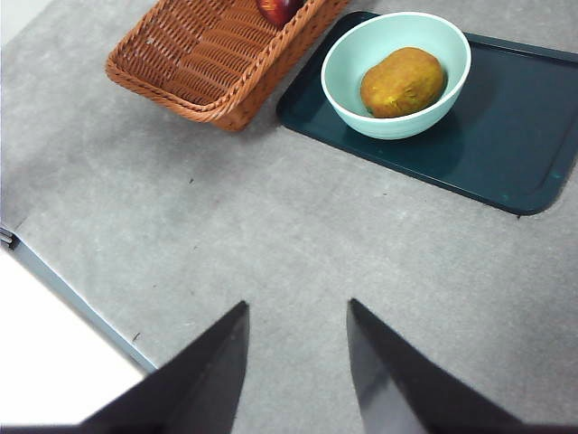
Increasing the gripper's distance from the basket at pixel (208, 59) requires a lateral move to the right.
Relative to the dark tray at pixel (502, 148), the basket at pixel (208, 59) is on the left in the image.
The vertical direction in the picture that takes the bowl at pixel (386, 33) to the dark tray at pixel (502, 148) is down.
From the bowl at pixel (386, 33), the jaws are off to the left as seen in the photo.
